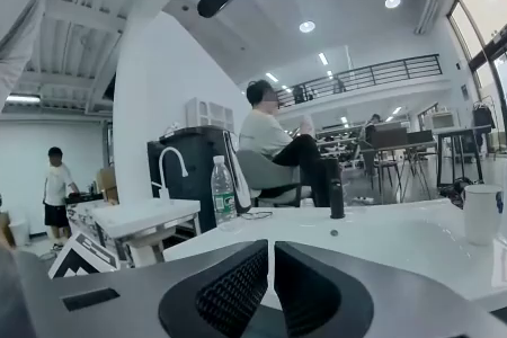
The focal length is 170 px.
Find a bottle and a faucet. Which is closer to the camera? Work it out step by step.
Bottle: pixel (221, 183), depth ~ 46.9 cm
Faucet: pixel (163, 190), depth ~ 92.9 cm
Compare the depths: 46.9 < 92.9
Answer: bottle
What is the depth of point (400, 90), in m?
4.46
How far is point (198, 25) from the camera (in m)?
4.28
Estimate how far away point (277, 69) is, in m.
6.13
